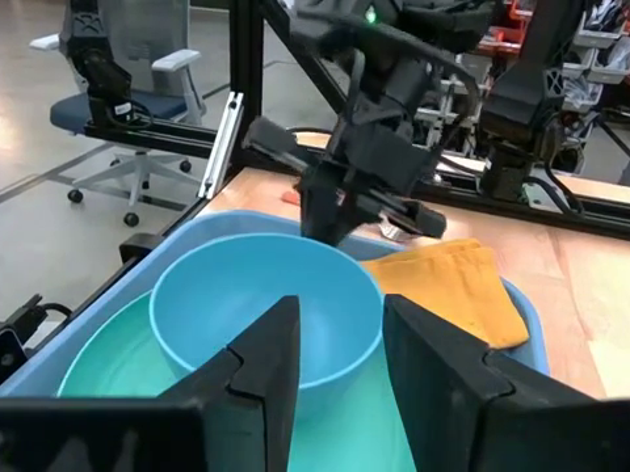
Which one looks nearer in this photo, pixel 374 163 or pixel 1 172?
pixel 374 163

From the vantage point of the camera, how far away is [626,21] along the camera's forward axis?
5.643 feet

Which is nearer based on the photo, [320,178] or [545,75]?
[320,178]

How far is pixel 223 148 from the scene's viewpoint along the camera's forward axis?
565mm

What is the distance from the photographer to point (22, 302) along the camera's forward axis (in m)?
1.471

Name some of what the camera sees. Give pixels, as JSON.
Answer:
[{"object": "bowl", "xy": [257, 308]}]

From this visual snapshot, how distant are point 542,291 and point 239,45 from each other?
463 millimetres

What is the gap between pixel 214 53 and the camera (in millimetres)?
3381

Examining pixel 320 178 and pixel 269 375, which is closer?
pixel 269 375

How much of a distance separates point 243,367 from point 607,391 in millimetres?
383

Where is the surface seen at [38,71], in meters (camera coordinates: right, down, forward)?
(-2.662, -1.587, 3.950)

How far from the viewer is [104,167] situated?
2428 mm

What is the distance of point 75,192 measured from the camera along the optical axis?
2112 millimetres

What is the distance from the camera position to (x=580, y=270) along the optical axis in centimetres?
48.2

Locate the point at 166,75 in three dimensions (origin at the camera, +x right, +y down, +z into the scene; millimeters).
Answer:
(-721, -776, 2017)

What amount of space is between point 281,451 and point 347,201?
0.282 m

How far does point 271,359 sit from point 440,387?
0.096ft

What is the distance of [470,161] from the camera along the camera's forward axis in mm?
709
